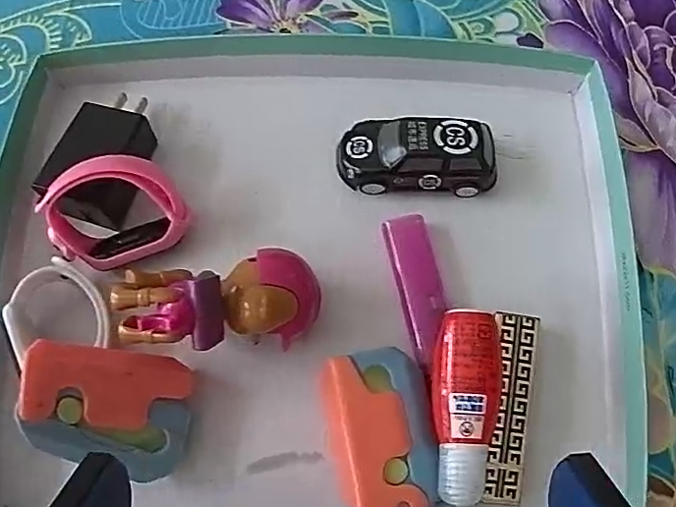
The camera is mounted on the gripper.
Question: Would a person carrying the pink watch over to the patterned card have to move it toward the right or the left side of the photo?
Answer: Right

Question: Look at the black toy car: is the black charger to its left or its right in the photo?
Answer: Left

Question: Toward which side of the frame must the purple comb be moved to get to the pink watch? Say left or right.
Answer: Left

Question: Compared with the black charger, is the red tube on the right or the left in the picture?
Answer: Right

